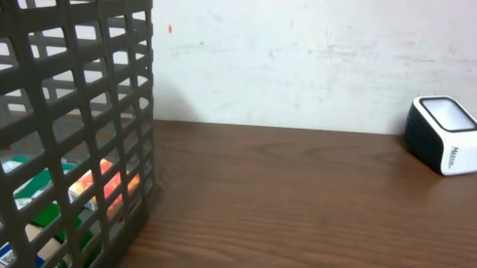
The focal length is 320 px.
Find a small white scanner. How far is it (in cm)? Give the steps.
Position in the image: (448, 139)
Edges: (421, 160), (467, 114)
Span in the image = sqrt((467 - 421)^2 + (160 - 114)^2) = 65 px
Physical span ≈ 10.0 cm
Distance = focal length * physical span / span in the image = 320 * 10.0 / 65 = 49.2 cm
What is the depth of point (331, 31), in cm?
52.4
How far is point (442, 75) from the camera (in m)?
0.550
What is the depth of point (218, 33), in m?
0.538
